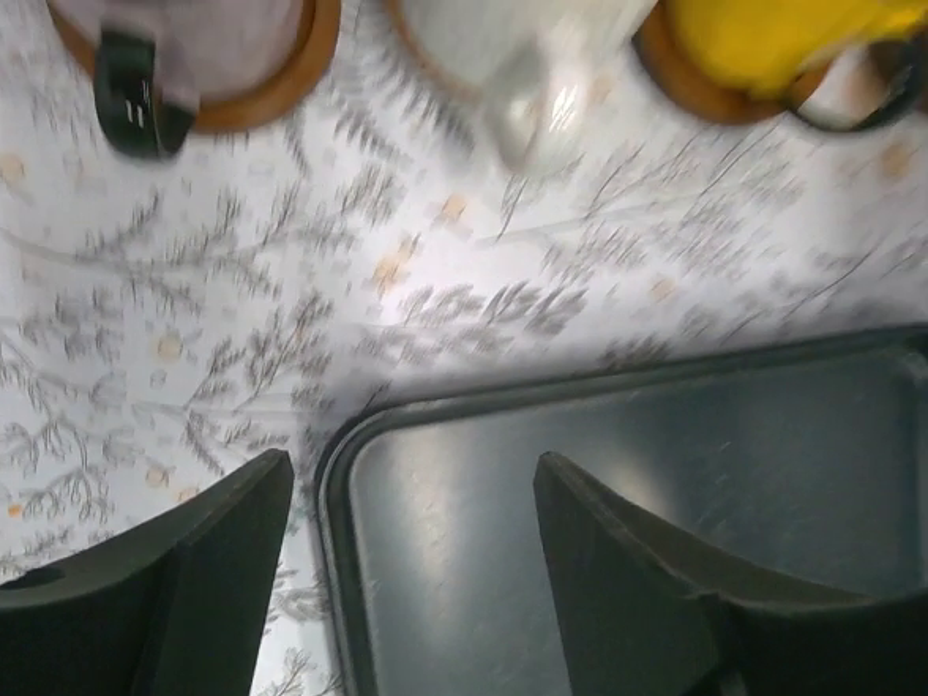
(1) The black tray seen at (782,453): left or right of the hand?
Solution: right
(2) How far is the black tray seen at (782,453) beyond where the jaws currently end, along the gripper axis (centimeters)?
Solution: ~9.2 centimeters
